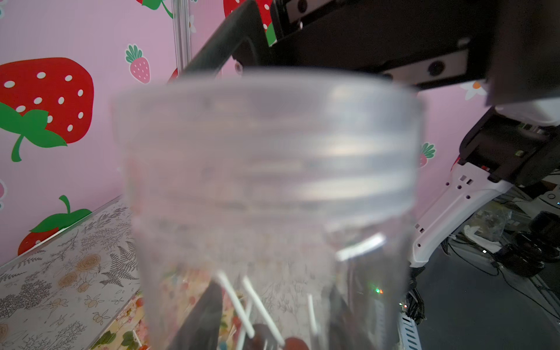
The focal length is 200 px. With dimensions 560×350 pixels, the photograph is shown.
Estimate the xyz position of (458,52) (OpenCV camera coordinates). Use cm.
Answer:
(7.2, -4.7, 7.5)

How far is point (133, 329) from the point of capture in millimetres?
351

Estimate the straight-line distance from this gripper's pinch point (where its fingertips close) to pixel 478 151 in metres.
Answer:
0.404

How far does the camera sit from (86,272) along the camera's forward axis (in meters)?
0.417

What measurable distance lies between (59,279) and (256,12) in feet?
1.933

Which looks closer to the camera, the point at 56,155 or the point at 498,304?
the point at 56,155

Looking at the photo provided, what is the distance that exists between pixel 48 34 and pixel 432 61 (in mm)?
633

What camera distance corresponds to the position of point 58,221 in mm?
483

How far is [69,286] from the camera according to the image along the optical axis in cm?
39.2

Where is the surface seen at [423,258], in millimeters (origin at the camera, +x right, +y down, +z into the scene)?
(288, 138, 374)

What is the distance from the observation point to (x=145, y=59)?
57.3cm

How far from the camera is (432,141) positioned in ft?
1.826

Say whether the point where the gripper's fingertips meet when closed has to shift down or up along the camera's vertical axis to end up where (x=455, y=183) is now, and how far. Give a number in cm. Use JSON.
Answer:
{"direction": "up", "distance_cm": 4.7}

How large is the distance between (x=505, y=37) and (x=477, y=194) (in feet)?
1.158

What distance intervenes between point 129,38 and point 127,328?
64.0 cm

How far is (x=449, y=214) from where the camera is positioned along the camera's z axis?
335 millimetres

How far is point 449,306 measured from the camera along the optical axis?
0.481 m

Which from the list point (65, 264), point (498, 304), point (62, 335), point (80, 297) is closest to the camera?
point (62, 335)

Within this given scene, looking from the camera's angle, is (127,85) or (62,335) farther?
(127,85)

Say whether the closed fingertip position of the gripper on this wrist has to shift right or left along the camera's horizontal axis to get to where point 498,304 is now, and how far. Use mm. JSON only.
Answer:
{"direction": "right", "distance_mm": 591}

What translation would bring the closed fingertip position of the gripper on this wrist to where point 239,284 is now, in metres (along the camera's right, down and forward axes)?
(-0.050, 0.095, 0.200)

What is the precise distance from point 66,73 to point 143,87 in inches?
7.32

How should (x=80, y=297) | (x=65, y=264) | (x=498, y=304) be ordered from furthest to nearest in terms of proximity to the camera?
(x=498, y=304), (x=65, y=264), (x=80, y=297)

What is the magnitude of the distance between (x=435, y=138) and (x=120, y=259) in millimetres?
863

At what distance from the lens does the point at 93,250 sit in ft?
1.499

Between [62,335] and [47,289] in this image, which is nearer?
[62,335]

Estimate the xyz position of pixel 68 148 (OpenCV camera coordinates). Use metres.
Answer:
(-0.484, -0.075, 0.462)
